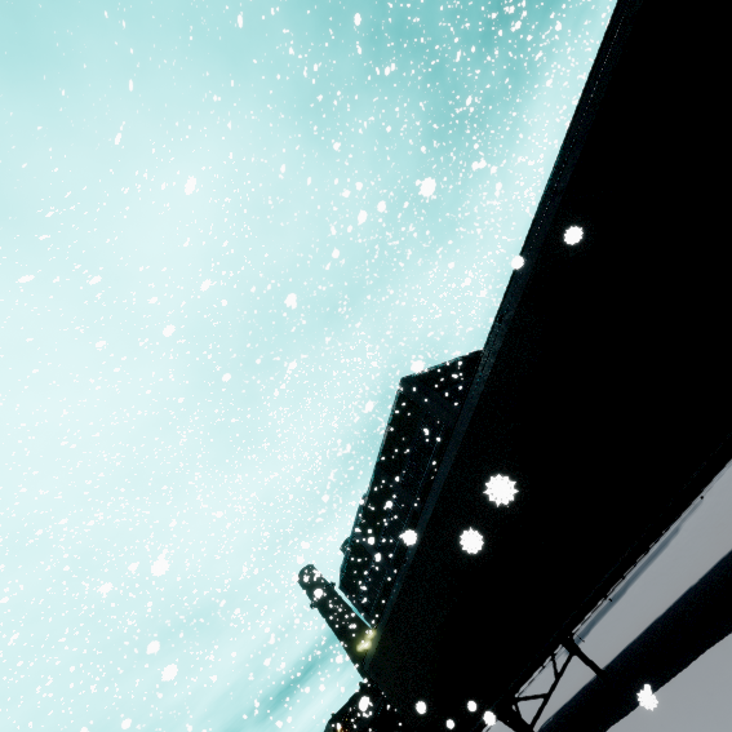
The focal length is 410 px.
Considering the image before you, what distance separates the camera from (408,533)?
13.0ft

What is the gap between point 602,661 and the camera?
917cm

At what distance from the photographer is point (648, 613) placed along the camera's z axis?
27.4 feet

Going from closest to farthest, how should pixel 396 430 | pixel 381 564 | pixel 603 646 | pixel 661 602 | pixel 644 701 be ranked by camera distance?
pixel 644 701 → pixel 661 602 → pixel 603 646 → pixel 396 430 → pixel 381 564

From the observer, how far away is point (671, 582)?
8341 millimetres

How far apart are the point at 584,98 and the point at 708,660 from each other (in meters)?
5.41

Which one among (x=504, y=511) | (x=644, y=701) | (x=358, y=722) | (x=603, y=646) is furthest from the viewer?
(x=358, y=722)

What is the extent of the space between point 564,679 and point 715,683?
10.7 metres

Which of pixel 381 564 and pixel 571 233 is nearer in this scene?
pixel 571 233

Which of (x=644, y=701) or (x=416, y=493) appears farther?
(x=416, y=493)

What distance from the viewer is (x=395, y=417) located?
2979cm

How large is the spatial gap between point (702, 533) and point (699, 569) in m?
1.44

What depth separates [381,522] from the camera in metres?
33.6

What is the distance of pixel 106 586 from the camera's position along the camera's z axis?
5628 mm

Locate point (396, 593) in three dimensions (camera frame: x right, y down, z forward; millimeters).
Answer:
(702, 4947, 8796)

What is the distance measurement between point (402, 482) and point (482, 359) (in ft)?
87.1

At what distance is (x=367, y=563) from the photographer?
36.4 meters

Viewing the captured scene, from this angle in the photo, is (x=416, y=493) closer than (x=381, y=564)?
Yes

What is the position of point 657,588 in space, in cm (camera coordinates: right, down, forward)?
(658, 501, 907)

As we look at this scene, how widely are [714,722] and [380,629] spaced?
8094 millimetres

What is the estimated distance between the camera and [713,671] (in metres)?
3.28

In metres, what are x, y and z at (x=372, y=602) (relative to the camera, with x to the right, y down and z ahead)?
(0.72, 21.85, 37.36)

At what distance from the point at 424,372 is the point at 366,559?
1727 cm
